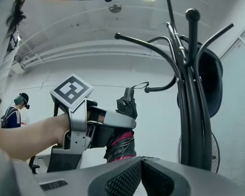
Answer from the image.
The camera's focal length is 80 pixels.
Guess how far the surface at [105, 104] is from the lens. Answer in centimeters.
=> 161.1 cm
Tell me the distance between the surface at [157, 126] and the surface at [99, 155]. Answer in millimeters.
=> 1085 mm
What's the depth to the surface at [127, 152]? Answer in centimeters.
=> 16.1 cm
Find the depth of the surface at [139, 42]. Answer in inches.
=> 10.0 in
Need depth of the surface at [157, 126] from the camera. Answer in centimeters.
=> 133.4 cm
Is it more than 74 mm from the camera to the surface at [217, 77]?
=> yes
